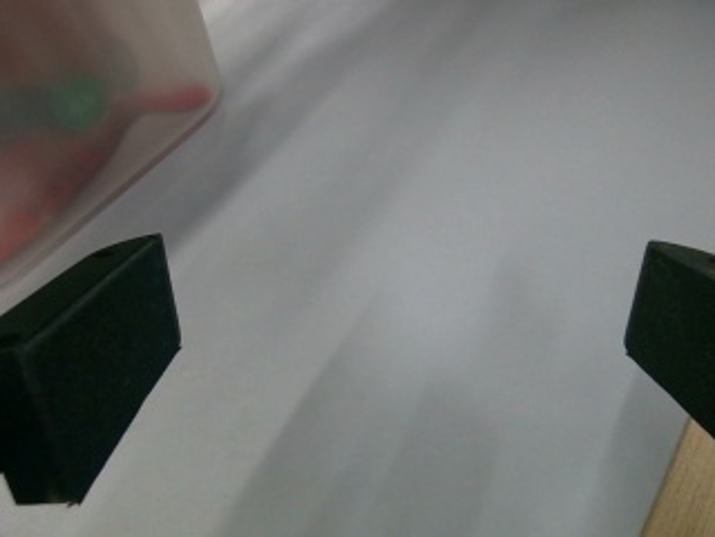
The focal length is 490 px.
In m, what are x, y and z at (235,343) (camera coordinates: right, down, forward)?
(-0.037, 0.023, 0.150)

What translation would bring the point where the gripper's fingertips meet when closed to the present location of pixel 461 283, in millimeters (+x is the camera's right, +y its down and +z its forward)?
(20, 2, 39)

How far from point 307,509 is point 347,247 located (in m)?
0.079

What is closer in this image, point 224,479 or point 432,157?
point 224,479

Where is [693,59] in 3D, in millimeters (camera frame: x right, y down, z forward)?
(132, -82, 185)

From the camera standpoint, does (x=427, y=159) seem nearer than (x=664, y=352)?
No

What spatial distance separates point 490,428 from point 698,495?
50 millimetres

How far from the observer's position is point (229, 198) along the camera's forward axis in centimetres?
17.9

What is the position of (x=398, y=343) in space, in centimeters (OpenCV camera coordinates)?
(1.2, 2.2, 14.3)

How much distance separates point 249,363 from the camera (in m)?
0.146

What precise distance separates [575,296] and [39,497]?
135 millimetres

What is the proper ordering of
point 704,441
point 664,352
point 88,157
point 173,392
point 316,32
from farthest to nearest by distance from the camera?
point 316,32
point 88,157
point 173,392
point 704,441
point 664,352

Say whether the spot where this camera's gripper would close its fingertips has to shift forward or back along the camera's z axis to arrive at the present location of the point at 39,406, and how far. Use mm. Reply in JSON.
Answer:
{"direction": "back", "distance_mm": 53}

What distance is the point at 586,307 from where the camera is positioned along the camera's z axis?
0.141 m

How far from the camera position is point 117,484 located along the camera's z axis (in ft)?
0.438

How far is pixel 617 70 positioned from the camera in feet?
0.615

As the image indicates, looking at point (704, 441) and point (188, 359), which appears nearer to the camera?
point (704, 441)

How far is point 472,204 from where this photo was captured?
0.164 m

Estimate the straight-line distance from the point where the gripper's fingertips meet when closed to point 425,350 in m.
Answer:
0.038

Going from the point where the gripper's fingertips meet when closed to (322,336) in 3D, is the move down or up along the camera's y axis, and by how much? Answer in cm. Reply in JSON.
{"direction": "down", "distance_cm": 1.9}

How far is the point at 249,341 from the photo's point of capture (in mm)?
150

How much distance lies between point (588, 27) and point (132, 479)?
23.6cm

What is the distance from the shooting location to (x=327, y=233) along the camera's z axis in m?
0.166

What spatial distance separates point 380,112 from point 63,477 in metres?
0.164

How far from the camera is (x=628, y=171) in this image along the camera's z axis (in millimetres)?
163

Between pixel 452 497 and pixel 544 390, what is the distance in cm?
3.8

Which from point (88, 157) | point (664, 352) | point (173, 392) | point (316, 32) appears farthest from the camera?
point (316, 32)
